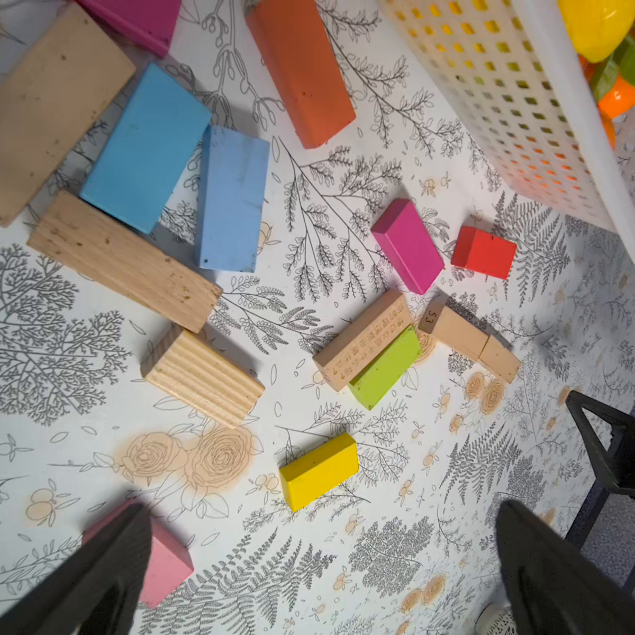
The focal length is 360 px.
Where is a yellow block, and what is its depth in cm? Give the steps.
Position in the image: (318, 470)
Edge pixels: (283, 492), (356, 452)
Span in pixels = sqrt((356 - 283)**2 + (492 - 452)**2) = 83 px
Real span ~ 5.9 cm
Depth = focal length * real span / span in pixels = 360 * 5.9 / 83 = 25.6 cm
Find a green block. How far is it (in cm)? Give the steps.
Position in the image: (371, 384)
Edge pixels: (356, 399), (417, 338)
Span in pixels = sqrt((417 - 356)**2 + (399 - 338)**2) = 86 px
Real span ~ 6.2 cm
Depth = focal length * real span / span in pixels = 360 * 6.2 / 86 = 26.0 cm
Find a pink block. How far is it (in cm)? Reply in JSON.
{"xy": [399, 230], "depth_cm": 22.7}
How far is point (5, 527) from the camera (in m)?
0.168
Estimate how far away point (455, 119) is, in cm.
24.7
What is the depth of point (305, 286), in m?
0.219
